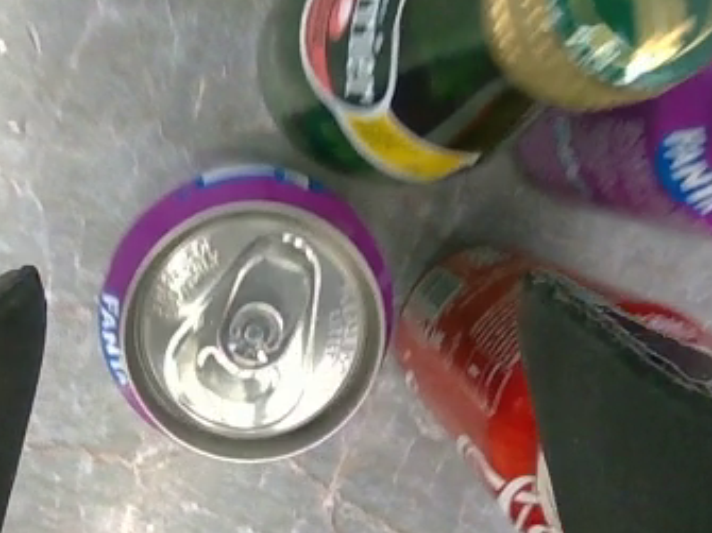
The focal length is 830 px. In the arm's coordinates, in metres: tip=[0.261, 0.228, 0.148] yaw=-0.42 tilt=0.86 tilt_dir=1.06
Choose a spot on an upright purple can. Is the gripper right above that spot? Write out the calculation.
Upright purple can: pixel (243, 342)
Where the gripper would land: (273, 289)
Error right in the picture ≈ -0.005 m
Error up in the picture ≈ -0.010 m
Picture right, in the arm's axes = (cos(yaw), sin(yaw)) = (cos(-0.42), sin(-0.42)) = (0.913, -0.408)
Picture up, in the arm's axes = (-sin(yaw), cos(yaw)) = (0.408, 0.913)
Move = error right × picture right + error up × picture up = -0.005 × (0.913, -0.408) + (-0.010) × (0.408, 0.913) = (-0.009, -0.007) m
Goal = tip + move = (0.261, 0.228) + (-0.009, -0.007) = (0.252, 0.221) m
Length of the move = √((-0.009)² + (-0.007)²) = 0.011 m
Lined up (within 0.02 m)? 0.011 < 0.02, so yes
